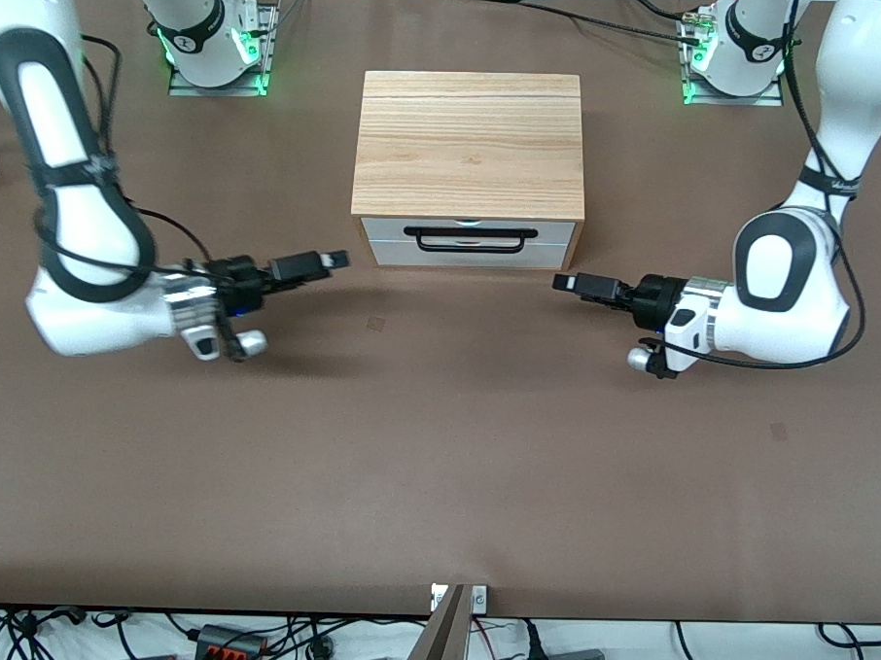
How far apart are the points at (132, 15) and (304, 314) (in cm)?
78.3
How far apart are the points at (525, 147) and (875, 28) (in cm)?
48.1
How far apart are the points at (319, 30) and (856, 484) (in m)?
1.301
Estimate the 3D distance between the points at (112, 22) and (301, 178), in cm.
56.1
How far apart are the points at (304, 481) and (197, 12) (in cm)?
84.0
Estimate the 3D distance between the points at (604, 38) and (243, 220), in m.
0.811
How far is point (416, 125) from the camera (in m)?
0.989
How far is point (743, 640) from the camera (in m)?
0.952
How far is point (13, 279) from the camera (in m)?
1.140
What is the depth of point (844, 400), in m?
1.066
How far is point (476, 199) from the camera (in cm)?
94.6
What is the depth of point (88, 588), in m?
0.969
